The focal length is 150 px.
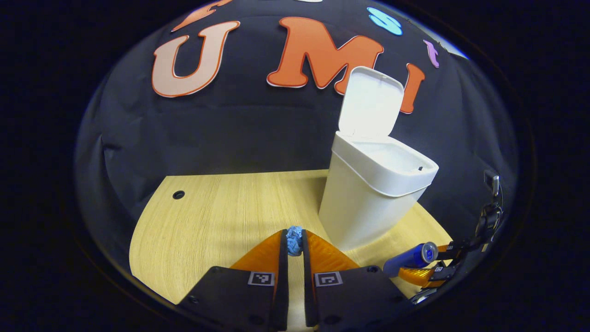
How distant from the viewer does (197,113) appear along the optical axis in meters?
0.38

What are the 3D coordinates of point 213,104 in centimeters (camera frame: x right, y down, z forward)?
(-26.1, -23.2, 38.1)

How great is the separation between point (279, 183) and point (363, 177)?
43.2cm

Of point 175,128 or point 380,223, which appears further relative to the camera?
point 175,128

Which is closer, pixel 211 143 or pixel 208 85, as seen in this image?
pixel 208 85

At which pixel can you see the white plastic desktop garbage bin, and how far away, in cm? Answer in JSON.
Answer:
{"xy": [368, 203], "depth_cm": 23.1}

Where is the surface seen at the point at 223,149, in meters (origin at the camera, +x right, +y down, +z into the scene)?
(-0.269, -0.083, 0.506)

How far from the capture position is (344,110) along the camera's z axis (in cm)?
31.1

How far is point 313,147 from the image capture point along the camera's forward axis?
585 mm

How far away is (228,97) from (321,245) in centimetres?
48.1

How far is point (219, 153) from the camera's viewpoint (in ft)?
1.69

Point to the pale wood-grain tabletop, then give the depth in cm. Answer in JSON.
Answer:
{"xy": [207, 221], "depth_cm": 39.1}

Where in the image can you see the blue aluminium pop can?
(410, 260)

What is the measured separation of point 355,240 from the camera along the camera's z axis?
0.953 feet

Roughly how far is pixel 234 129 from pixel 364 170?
429mm

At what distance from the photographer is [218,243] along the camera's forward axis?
33.1cm

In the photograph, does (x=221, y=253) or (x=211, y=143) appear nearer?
(x=221, y=253)

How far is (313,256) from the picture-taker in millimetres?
85

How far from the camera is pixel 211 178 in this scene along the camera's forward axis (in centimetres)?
58.5

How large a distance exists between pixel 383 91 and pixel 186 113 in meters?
0.61

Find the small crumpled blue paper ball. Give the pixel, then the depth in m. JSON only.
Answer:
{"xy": [294, 240], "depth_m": 0.115}
